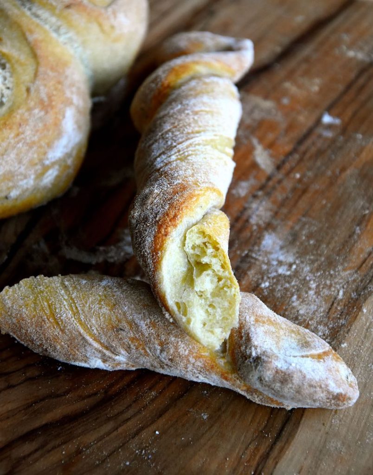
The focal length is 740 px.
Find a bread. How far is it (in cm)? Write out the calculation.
Pixel: (189, 181)
Endpoints: (189, 333), (191, 34)
Size in pixels = √((191 - 189)² + (333 - 34)²) = 299 px
Real size ≈ 14.0 cm
Depth = focal length · real size / size in pixels = 740 · 14.0 / 299 = 34.6 cm
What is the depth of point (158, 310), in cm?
32.7
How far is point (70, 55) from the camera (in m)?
0.399
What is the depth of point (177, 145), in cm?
35.6
